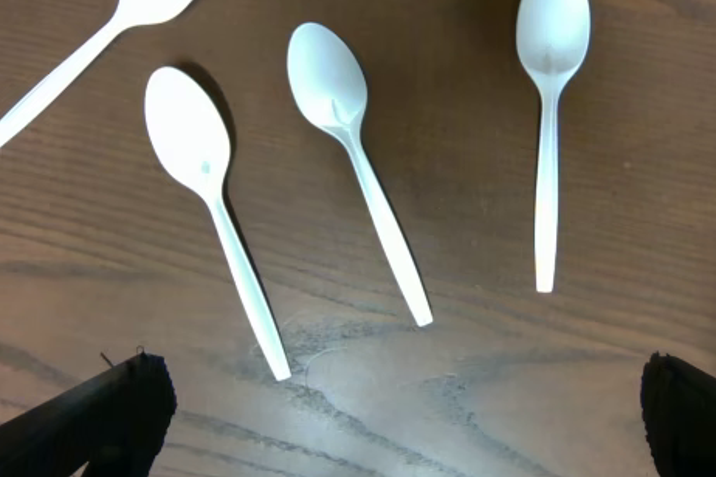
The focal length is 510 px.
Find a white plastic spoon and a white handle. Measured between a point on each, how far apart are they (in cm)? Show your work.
White plastic spoon: pixel (554, 16), depth ~ 25.3 cm
White handle: pixel (244, 274), depth ~ 26.2 cm
Difference in the image plane ~ 20.6 cm
Depth difference = 26.2 - 25.3 = 0.9 cm
Distance = sqrt(difference in the image plane**2 + depth difference**2) = sqrt(20.6**2 + 0.9**2) = 20.6 cm
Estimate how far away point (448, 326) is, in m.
0.263
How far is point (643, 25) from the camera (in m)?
0.265
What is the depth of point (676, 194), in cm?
26.5
